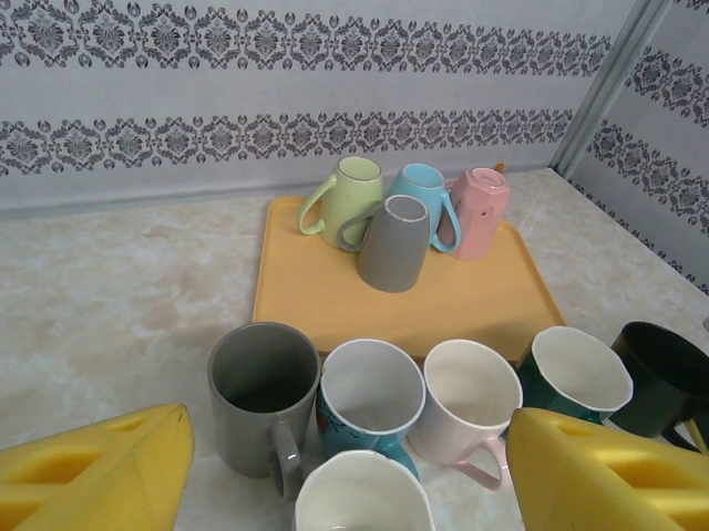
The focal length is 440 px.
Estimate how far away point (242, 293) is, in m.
0.51
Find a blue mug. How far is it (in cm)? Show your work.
Position in the image: (419, 181)
Edges: (401, 169), (460, 235)
Size in the image = √((460 - 401)² + (235 - 169)²) = 89 px
Real size ≈ 11.8 cm
Depth = focal length × real size / size in the image = 440 × 11.8 / 89 = 58.3 cm
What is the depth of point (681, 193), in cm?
72.7
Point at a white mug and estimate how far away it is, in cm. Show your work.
Position in the image: (473, 389)
Edges: (457, 469), (483, 345)
Size in the image = √((483 - 457)² + (469 - 345)²) = 127 px
Real size ≈ 10.9 cm
Depth = focal length × real size / size in the image = 440 × 10.9 / 127 = 37.8 cm
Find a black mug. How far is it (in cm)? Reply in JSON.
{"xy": [668, 370], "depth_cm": 40.7}
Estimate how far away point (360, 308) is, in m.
0.52
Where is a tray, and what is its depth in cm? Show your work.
Position in the image: (493, 301)
Edges: (259, 269), (555, 305)
Size in the image = √((555 - 259)² + (305 - 269)²) = 298 px
Real size ≈ 38.4 cm
Depth = focal length × real size / size in the image = 440 × 38.4 / 298 = 56.7 cm
